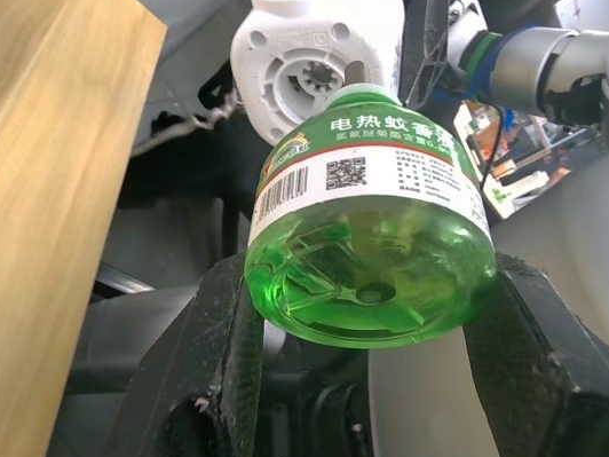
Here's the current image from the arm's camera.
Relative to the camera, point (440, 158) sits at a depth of 73 millimeters.
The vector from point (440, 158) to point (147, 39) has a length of 528 millimeters.
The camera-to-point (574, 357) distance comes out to 59 millimeters.
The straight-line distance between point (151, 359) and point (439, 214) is 46 millimeters.
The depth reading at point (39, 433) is 263 millimeters.
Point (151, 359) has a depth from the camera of 65 millimeters.
